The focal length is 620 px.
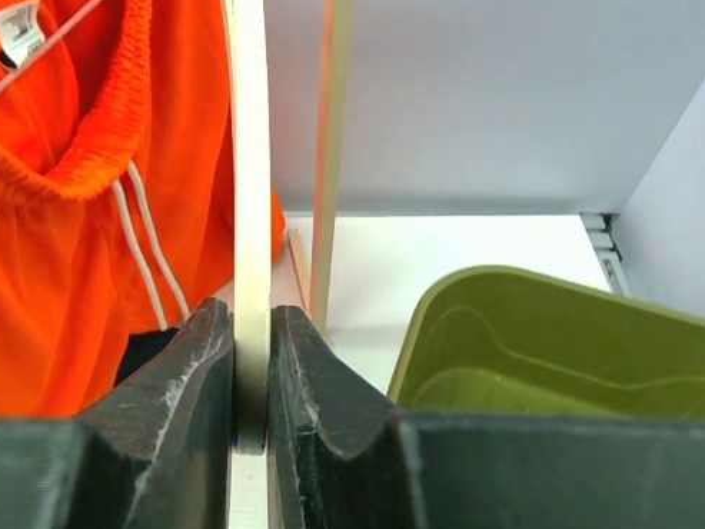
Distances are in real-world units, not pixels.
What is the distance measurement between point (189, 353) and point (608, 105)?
0.685 m

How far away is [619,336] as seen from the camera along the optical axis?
0.548 meters

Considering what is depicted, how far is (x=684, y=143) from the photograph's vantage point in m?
0.708

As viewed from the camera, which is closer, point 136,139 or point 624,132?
point 136,139

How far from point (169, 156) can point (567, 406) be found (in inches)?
16.90

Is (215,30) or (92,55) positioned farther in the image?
(215,30)

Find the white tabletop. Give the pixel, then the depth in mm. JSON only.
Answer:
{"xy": [461, 248], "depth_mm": 768}

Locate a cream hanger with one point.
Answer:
(246, 183)

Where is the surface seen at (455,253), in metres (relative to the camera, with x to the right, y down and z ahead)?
(0.119, -0.014, 0.761)

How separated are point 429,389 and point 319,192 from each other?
0.241 metres

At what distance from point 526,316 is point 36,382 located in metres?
0.399

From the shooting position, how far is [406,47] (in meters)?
0.613

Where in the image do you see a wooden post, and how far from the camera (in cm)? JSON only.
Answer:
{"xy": [338, 69], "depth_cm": 37.8}

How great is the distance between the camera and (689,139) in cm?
70.1

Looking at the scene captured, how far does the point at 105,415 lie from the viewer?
7.6 centimetres

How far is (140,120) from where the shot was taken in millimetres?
370

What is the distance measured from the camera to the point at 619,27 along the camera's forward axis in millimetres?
614

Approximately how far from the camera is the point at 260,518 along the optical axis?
55.2 centimetres

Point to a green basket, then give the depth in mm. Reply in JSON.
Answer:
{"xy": [632, 371], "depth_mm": 571}

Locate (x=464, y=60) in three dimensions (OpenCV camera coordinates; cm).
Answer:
(10.9, -20.5, 63.1)

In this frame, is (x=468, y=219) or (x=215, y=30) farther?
(x=468, y=219)
